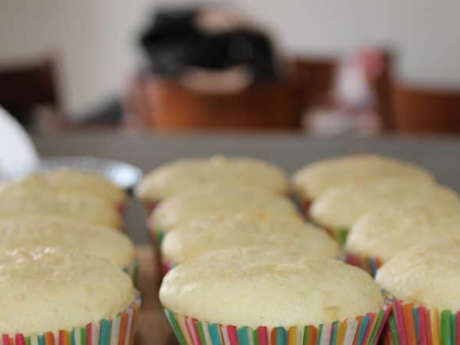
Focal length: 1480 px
The camera is separated from the cupcake top at pixel (268, 288) by 45.7cm.
The camera is separated from the baked cupcake at pixel (275, 335) by 45.4cm.
The camera is separated from the spot at pixel (402, 216) by 54.9cm.
The camera is separated from the spot at pixel (417, 318) by 47.5cm.
The camera is separated from the spot at pixel (294, 309) by 45.4cm.
The camera is separated from the spot at pixel (411, 276) by 48.1cm.
As the crow flies, the cupcake top at pixel (268, 288) to the baked cupcake at pixel (275, 335) is 1.5cm.
